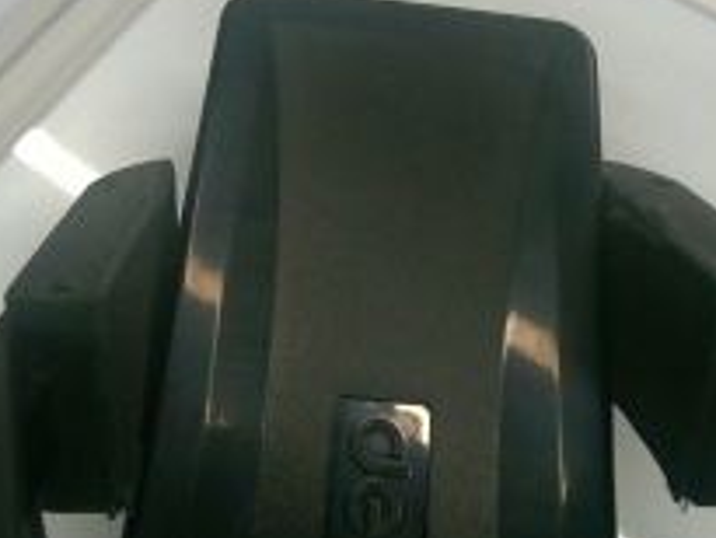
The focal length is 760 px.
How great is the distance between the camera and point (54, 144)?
0.119 meters

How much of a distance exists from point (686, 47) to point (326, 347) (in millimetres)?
95

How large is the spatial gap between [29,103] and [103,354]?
0.236 ft

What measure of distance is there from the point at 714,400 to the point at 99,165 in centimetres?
9.2

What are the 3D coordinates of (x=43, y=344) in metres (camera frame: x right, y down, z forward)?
(-0.027, 0.006, 0.065)

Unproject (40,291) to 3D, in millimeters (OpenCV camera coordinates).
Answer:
(-27, 2, 65)

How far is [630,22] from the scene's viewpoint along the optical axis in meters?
0.134

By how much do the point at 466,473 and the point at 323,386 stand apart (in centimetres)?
1.6

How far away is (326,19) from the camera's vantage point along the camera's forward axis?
88mm

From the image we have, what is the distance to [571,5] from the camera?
5.31 inches

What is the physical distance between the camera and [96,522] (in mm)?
98

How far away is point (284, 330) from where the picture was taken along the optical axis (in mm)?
76

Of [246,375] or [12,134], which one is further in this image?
[12,134]

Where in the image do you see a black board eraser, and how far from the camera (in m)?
(389, 316), 0.077 m

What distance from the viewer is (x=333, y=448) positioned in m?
0.073

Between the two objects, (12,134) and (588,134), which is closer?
(588,134)

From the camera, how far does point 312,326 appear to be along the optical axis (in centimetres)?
7.7
